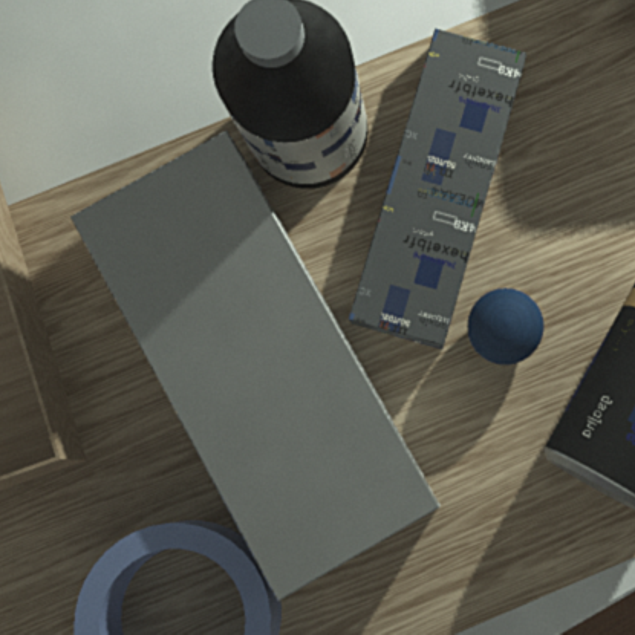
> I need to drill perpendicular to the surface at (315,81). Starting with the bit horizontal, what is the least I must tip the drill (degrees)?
30 deg
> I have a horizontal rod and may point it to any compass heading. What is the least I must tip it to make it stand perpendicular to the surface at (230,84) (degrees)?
30 deg
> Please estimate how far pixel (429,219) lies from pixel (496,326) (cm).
7.4cm
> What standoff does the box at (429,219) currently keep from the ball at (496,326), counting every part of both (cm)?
0.9cm
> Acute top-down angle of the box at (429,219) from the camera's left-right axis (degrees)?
73 deg
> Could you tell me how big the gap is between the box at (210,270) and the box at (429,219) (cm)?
0.7cm
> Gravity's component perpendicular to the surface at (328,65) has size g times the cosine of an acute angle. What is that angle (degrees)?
60 deg
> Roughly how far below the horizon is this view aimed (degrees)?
82 deg
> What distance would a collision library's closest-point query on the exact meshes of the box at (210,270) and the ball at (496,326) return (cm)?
5.9cm
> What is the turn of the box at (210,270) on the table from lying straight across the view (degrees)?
61 deg
